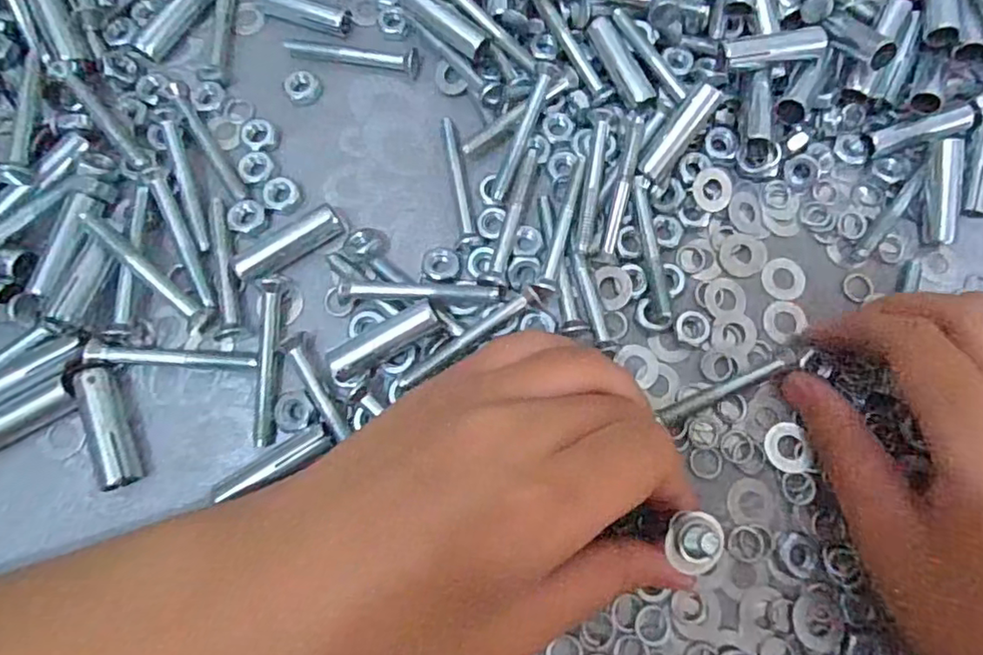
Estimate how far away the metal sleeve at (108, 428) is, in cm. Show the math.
Opposite edges: (92, 365), (124, 487)
Real size ≈ 4.2 cm
Size in the image = √((124 - 92)² + (487 - 365)²) = 126 px
Focal length ≈ 610 px
Distance = focal length · real size / size in the image = 610 · 4.2 / 126 = 20.3 cm
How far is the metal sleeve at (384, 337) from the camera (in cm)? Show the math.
Opposite edges: (328, 372), (436, 313)
Real size ≈ 4.2 cm
Size in the image = √((436 - 328)² + (372 - 313)²) = 123 px
Distance = focal length · real size / size in the image = 610 · 4.2 / 123 = 20.8 cm
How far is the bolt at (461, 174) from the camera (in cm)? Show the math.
Opposite edges: (448, 118), (470, 246)
Real size ≈ 5.0 cm
Size in the image = √((470 - 448)² + (246 - 118)²) = 130 px
Distance = focal length · real size / size in the image = 610 · 5.0 / 130 = 23.5 cm
